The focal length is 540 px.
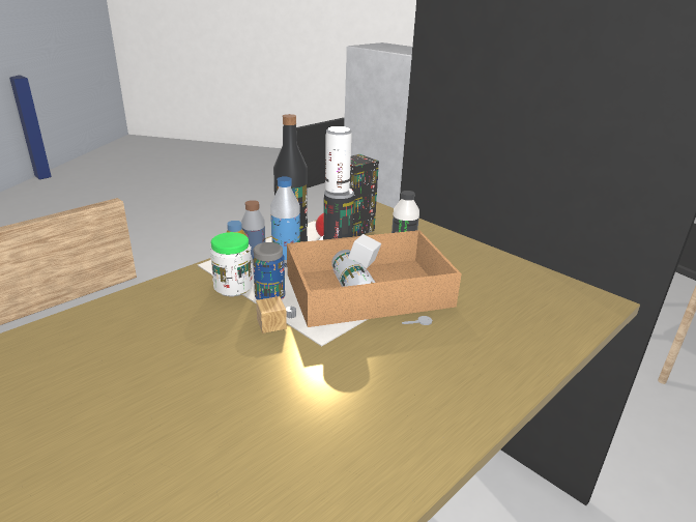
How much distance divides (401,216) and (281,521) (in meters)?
0.744

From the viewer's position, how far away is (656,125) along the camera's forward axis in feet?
3.621

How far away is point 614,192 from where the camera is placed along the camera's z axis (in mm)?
1202

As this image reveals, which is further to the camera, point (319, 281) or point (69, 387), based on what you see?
point (319, 281)

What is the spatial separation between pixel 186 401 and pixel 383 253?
1.806 feet

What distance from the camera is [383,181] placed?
2595 millimetres

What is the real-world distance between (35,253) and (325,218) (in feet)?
5.189

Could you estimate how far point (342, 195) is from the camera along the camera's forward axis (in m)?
1.142

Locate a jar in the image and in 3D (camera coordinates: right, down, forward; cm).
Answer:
(268, 270), at (-14.9, 1.8, 100.4)

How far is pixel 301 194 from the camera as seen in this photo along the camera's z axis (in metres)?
1.207

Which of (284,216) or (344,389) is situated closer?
(344,389)

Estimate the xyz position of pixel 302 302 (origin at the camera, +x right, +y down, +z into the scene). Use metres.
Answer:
(-0.085, 0.079, 1.002)

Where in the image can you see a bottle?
[285, 215]

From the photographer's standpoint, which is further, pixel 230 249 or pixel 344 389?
pixel 230 249

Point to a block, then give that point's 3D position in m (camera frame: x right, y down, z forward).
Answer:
(365, 251), at (0.033, -0.020, 1.063)

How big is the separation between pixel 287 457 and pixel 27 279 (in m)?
1.922

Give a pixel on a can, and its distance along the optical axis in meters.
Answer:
[338,214], 1.154 meters

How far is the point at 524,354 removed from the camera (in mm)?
940

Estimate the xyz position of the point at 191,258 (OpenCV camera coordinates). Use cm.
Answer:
(-80.7, -1.4, 272.8)

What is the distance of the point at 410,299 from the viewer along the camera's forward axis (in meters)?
1.020

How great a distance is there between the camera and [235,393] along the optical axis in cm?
82.7
